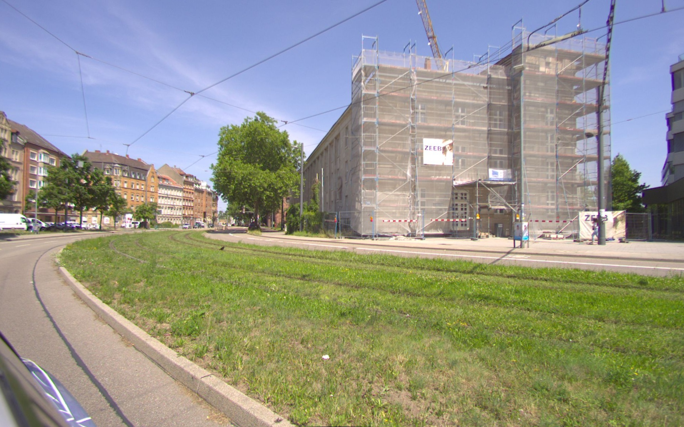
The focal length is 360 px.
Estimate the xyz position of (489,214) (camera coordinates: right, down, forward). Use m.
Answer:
(12.62, 0.13, 29.34)

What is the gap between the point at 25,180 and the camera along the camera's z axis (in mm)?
67766

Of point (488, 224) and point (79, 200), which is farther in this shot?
point (79, 200)

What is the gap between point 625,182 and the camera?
206 ft

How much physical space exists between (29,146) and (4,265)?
7496 centimetres

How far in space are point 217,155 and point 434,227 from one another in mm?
36683

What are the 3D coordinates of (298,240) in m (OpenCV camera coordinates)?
(-3.05, 2.17, 28.19)

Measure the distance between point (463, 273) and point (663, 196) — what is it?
4606 cm

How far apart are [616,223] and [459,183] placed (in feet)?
33.3

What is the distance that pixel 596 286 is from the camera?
7.62 metres

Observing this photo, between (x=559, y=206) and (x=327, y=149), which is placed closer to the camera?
(x=559, y=206)

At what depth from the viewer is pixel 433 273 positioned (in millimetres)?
9643

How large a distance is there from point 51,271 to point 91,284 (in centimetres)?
421

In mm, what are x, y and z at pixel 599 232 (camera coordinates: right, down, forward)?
(15602, 1178, 21102)

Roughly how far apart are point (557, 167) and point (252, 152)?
121ft

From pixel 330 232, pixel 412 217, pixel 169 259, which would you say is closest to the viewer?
pixel 169 259

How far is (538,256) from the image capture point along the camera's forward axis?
1441cm

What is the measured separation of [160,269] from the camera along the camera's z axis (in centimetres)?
982

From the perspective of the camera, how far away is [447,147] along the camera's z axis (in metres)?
26.9

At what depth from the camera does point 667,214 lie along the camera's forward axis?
40.6 m

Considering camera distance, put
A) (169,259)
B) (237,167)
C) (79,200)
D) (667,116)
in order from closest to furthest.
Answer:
1. (169,259)
2. (237,167)
3. (79,200)
4. (667,116)

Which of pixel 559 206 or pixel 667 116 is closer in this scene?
pixel 559 206

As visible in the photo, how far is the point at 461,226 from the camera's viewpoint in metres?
29.0
